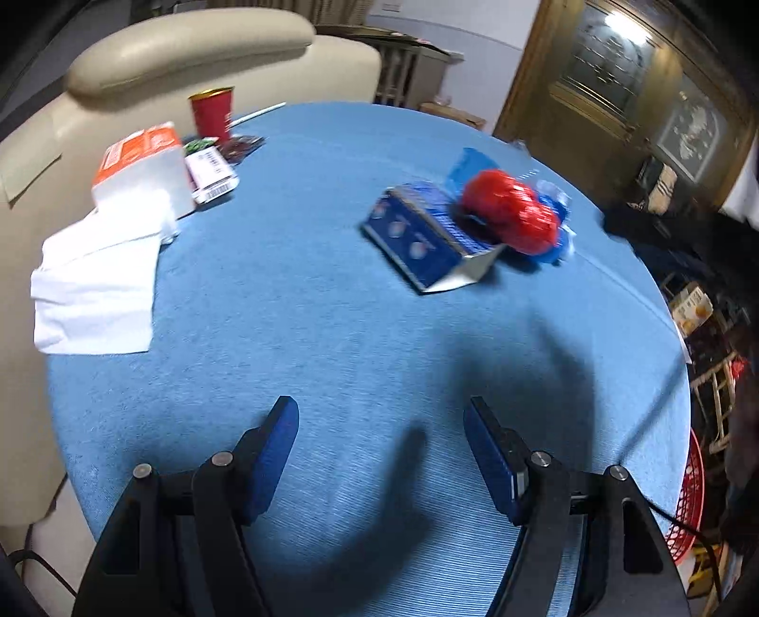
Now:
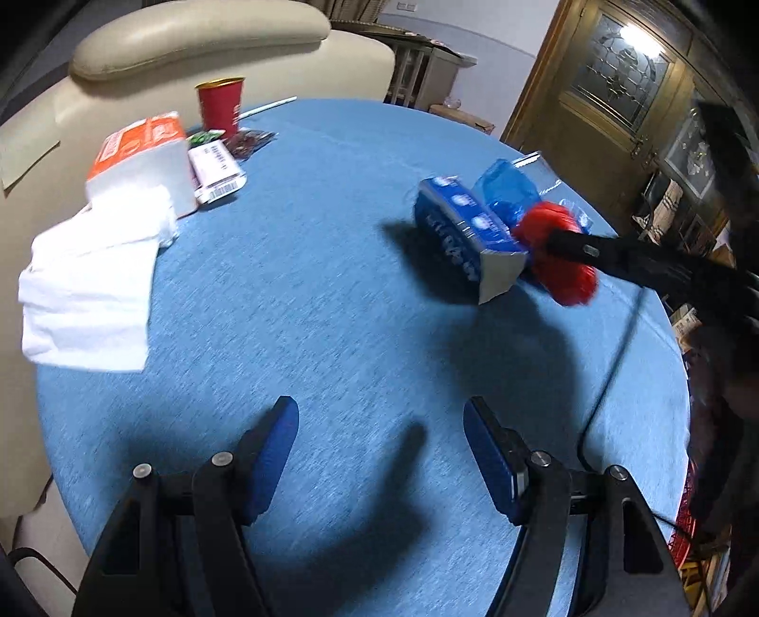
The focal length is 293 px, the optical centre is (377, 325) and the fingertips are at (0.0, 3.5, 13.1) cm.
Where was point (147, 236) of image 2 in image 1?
[150, 233]
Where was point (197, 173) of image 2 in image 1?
[193, 177]
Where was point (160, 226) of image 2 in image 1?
[162, 224]
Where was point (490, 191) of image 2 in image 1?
[460, 181]
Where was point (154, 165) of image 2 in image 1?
[154, 171]
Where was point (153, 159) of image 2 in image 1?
[153, 165]
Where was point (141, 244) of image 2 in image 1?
[145, 240]
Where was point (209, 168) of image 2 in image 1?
[204, 172]
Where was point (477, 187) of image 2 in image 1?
[449, 180]
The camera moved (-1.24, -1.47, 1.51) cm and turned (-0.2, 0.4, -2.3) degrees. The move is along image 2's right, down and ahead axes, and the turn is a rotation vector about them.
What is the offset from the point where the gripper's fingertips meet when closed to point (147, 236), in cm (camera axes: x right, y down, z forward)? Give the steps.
Same point in image 1: (150, 233)
Lens distortion: too large to triangulate
Depth ≈ 14.0 cm
Right of the camera ≈ -15.0 cm
Down from the camera ≈ -5.8 cm
Offset = (right, down, depth) - fingertips = (-15.0, -5.8, 14.0) - (0.0, 3.5, 13.1) = (-15.0, -9.3, 0.9) cm
Between the fingers? no
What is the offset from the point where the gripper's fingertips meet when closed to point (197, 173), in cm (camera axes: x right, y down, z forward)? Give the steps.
Same point in image 1: (193, 177)
Lens distortion: too large to triangulate
Depth ≈ 20.8 cm
Right of the camera ≈ -16.9 cm
Down from the camera ≈ -14.2 cm
Offset = (right, down, depth) - fingertips = (-16.9, -14.2, 20.8) - (0.0, 3.5, 13.1) = (-16.9, -17.7, 7.7) cm
Between the fingers? no
